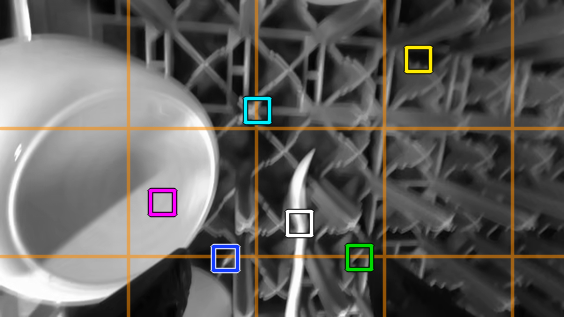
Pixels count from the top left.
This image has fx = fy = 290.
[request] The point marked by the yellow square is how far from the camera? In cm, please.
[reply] 21.1
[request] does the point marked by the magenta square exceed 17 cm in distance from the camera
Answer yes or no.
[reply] no
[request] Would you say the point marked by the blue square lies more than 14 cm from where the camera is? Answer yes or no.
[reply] yes
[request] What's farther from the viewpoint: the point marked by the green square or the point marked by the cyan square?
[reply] point marked by the green square
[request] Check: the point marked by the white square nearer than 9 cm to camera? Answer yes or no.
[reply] no
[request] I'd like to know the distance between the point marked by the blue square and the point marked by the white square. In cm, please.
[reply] 6.5
